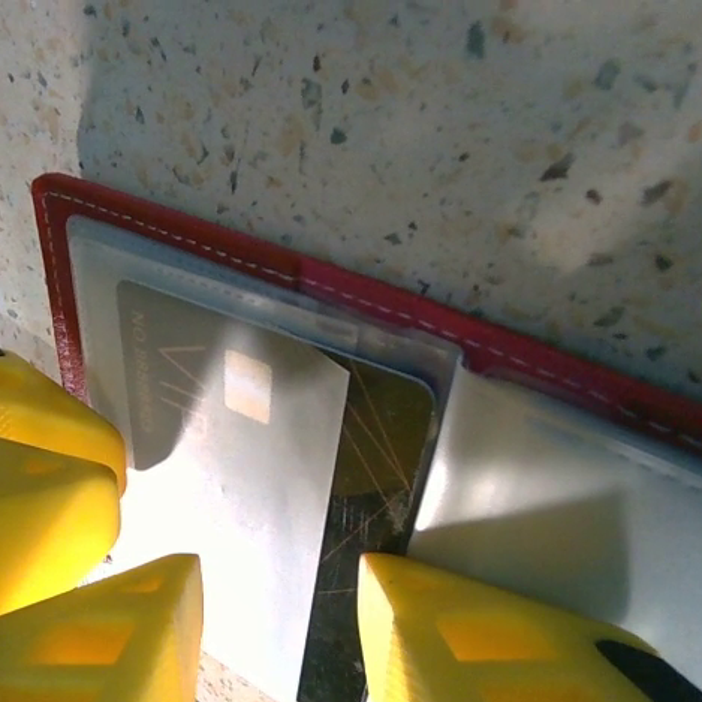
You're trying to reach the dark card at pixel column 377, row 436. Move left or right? right
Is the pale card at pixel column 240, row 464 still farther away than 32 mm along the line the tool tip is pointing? no
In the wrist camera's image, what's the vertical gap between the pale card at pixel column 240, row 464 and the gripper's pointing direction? up: 12 mm
